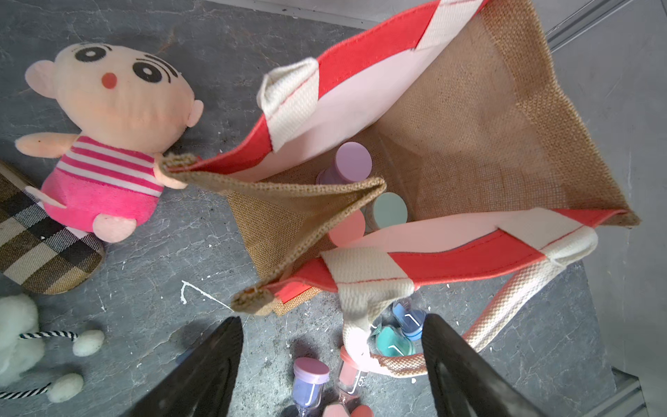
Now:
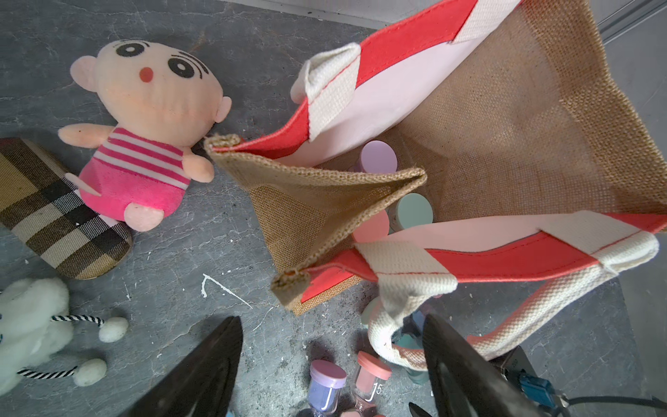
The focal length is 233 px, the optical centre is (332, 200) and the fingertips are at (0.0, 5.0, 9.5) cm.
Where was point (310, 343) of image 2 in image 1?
[294, 342]
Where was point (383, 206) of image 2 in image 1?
[347, 213]
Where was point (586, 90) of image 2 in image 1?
[538, 96]
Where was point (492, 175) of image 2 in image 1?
[461, 173]
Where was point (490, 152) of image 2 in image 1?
[458, 151]
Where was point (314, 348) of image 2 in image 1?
[297, 346]
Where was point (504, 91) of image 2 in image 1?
[469, 93]
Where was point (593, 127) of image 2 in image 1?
[545, 129]
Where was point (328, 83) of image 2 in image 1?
[286, 98]
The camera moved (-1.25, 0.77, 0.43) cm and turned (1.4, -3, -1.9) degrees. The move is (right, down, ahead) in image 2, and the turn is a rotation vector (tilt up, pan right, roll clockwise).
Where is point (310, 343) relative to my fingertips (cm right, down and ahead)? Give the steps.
Match in image 1: (294, 342)
Lens distortion: small
Corrected for the turn = (294, 342) rotated by (-1.4, 3, 1.9) degrees = (301, 348)
Shift in x = 301 − 310 = -9 px, too small to triangulate
Estimated depth ≈ 29.6 cm
Right of the camera ≈ -2.8 cm
Down from the camera ≈ 17.1 cm
Offset = (right, down, depth) − fingertips = (-2.8, 17.1, 29.6) − (0.0, 5.0, 9.5) = (-2.8, 12.1, 20.1) cm
Is that point where the fingertips would close? no
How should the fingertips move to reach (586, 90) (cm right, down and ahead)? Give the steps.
Match in image 1: (538, 96)
Lens distortion: small
Corrected for the turn = (538, 96) rotated by (-1.4, 3, 1.9) degrees = (562, 105)
Shift in x = 562 − 586 = -24 px
Pixels from centre = 562 − 332 = 230 px
Depth = (focal length × move right − pixels from centre × move ahead) ÷ shift = (233 × (-1.25) − 230 × 0.43) ÷ (-24) = (-291.25 − 98.9) ÷ (-24) = -390.15 ÷ (-24) = 16.3 cm
Right of the camera ≈ 17.9 cm
Down from the camera ≈ -7.1 cm
Offset = (right, down, depth) − fingertips = (17.9, -7.1, 16.3) − (0.0, 5.0, 9.5) = (17.9, -12.1, 6.8) cm
Is that point where the fingertips would close? no
